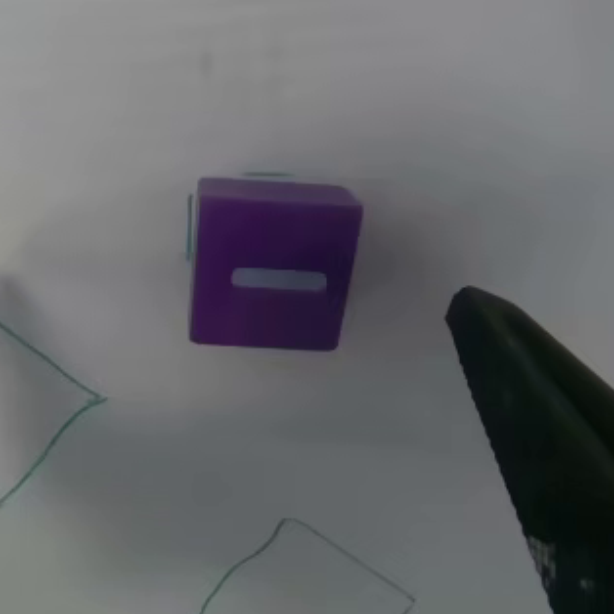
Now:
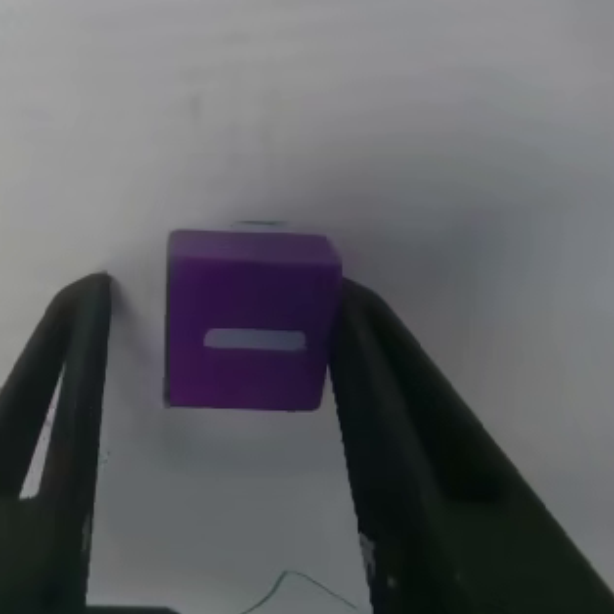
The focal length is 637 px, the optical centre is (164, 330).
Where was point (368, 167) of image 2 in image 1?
[372, 120]
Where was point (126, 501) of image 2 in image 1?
[135, 449]
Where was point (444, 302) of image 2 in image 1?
[442, 253]
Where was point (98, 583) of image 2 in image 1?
[106, 532]
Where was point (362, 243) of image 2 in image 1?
[366, 195]
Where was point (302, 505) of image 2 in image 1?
[303, 454]
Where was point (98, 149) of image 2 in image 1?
[117, 100]
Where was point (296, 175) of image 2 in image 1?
[304, 127]
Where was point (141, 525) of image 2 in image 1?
[149, 473]
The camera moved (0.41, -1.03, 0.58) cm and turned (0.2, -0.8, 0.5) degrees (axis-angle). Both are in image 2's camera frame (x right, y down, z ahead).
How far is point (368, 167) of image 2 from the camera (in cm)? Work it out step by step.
Same point in image 1: (372, 120)
Lens distortion: small
Corrected for the turn = (372, 120) rotated by (-0.2, 0.8, -0.5) degrees = (380, 120)
Shift in y = 120 - 167 = -47 px
Pixels from centre = 120 - 330 = -210 px
Depth = (focal length * move down - pixels from centre * move ahead) / shift = (637 * (-1.03) - (-210) * 0.58) / (-47) = (-656.11 - (-121.8)) / (-47) = -534.31 / (-47) = 11.4 cm
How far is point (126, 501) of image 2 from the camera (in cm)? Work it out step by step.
Same point in image 1: (135, 449)
Lens distortion: small
Corrected for the turn = (135, 449) rotated by (-0.2, 0.8, -0.5) degrees = (145, 451)
Shift in y = 451 - 501 = -50 px
Pixels from centre = 451 - 330 = 121 px
Depth = (focal length * move down - pixels from centre * move ahead) / shift = (637 * (-1.03) - 121 * 0.58) / (-50) = (-656.11 - 70.18) / (-50) = -726.29 / (-50) = 14.5 cm
